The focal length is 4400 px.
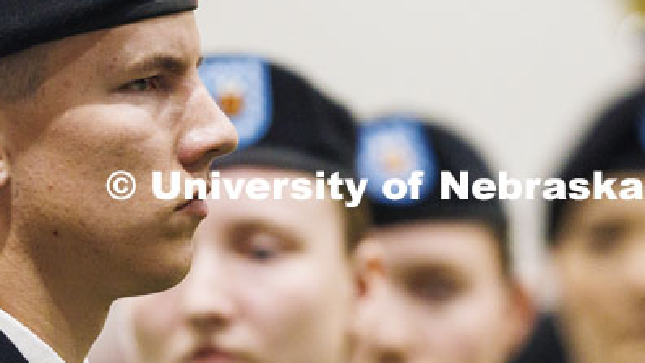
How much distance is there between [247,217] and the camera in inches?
217

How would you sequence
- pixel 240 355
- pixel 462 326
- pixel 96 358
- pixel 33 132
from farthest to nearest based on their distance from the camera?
pixel 96 358
pixel 462 326
pixel 240 355
pixel 33 132

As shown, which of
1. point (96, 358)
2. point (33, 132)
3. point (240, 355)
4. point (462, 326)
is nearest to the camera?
point (33, 132)

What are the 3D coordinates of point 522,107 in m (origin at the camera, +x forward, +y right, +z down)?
(13.05, 0.59, -0.22)

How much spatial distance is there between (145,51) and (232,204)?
1.34 metres

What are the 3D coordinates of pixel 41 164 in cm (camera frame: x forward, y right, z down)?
(408, -26, -2)

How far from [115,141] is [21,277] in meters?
0.17

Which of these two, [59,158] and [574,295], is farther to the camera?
[574,295]

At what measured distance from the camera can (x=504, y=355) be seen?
813 cm

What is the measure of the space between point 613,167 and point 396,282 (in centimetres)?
86

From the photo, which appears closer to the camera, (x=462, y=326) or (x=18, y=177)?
(x=18, y=177)

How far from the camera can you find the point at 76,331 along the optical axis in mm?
4267

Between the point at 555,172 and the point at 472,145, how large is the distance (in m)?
1.19

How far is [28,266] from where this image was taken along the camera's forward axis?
415cm

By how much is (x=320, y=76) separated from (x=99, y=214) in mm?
2250

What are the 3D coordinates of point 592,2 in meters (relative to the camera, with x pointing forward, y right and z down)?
(14.46, 0.89, -0.59)

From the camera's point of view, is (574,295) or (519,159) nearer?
(574,295)

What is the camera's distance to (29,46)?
4.04 m

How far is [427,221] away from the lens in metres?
7.17

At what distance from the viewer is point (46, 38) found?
13.2 ft

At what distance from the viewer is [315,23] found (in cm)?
805

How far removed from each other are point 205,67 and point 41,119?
1317 millimetres

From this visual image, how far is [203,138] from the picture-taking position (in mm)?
4193
